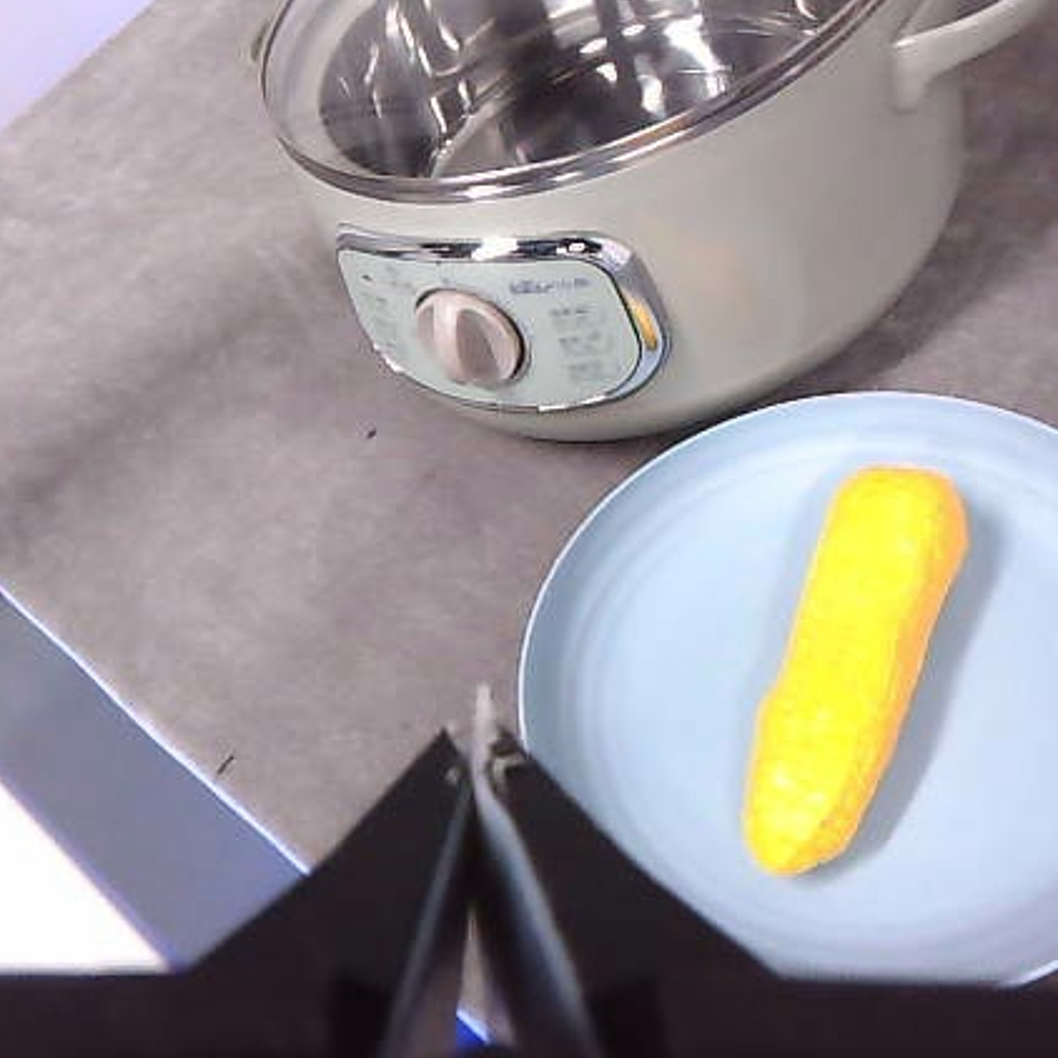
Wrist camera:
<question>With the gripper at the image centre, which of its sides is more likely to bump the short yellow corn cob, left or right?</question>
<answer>Right</answer>
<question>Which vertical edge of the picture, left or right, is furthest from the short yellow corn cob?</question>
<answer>Left</answer>
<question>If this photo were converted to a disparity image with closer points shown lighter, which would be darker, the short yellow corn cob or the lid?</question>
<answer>The lid</answer>
